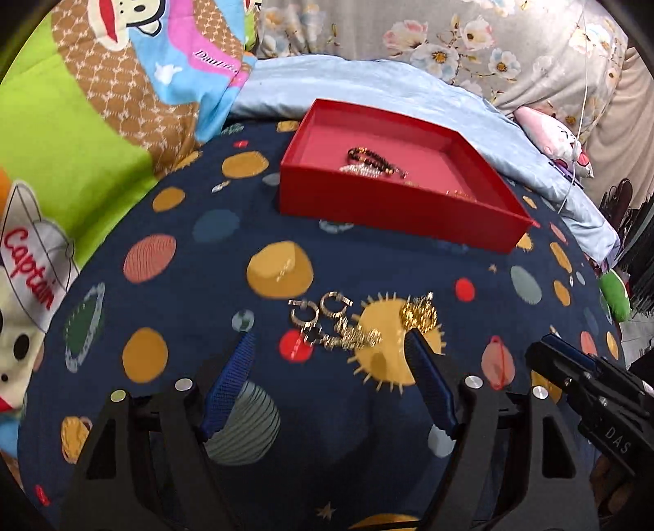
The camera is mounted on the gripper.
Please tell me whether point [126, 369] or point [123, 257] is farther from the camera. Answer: Of point [126, 369] and point [123, 257], the more distant from the viewpoint is point [123, 257].
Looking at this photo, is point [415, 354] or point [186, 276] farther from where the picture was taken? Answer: Given point [415, 354] and point [186, 276], the farther one from the lens is point [186, 276].
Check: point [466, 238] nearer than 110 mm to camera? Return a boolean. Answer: False
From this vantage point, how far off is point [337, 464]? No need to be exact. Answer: Point [337, 464] lies at roughly 98 mm from the camera.
